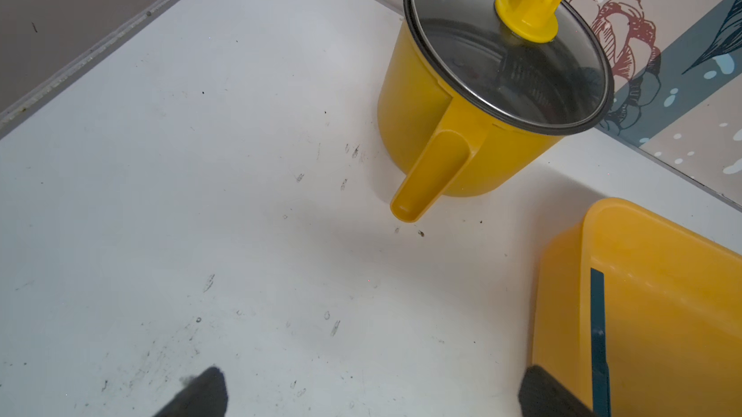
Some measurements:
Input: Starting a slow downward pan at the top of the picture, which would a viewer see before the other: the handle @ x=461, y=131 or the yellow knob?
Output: the yellow knob
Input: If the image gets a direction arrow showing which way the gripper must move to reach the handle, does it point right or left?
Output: right
